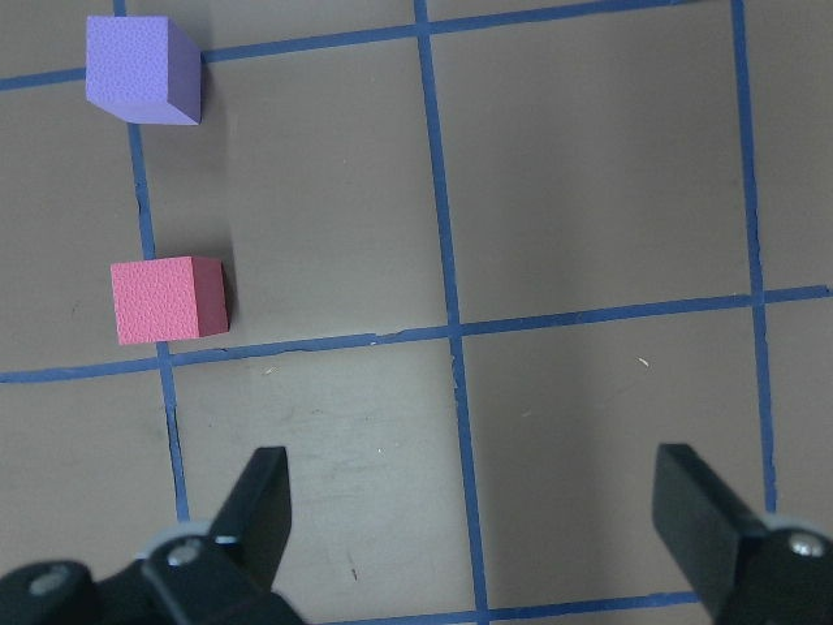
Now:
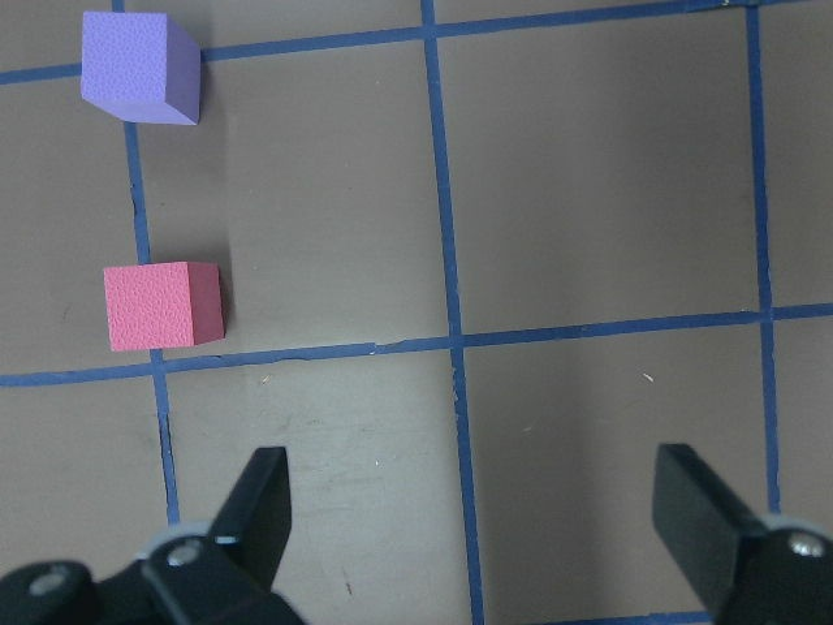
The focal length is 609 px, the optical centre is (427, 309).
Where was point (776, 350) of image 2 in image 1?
[768, 333]
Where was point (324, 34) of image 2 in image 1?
[320, 33]
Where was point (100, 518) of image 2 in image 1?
[111, 510]
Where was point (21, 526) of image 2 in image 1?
[34, 519]
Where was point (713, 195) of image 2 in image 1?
[703, 183]
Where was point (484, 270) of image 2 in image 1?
[481, 260]
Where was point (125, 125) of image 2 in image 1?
[129, 126]
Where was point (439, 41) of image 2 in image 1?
[432, 37]
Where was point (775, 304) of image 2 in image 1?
[766, 287]
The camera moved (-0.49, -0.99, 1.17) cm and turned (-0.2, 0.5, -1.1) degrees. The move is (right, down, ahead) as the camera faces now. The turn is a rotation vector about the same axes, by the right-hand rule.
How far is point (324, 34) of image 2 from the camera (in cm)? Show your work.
Match in image 1: (320, 33)
Lens distortion: small
Without the rotation = (320, 33) rotated by (0.2, -0.5, 1.1) degrees = (320, 28)
Disparity in y = 28 - 34 = -6 px, too small to triangulate
Depth ~ 46.6 cm
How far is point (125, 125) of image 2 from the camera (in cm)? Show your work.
Match in image 1: (129, 126)
Lens distortion: small
Without the rotation = (129, 126) rotated by (0.2, -0.5, 1.1) degrees = (126, 117)
Disparity in y = 117 - 125 = -8 px, too small to triangulate
Depth ~ 47.5 cm
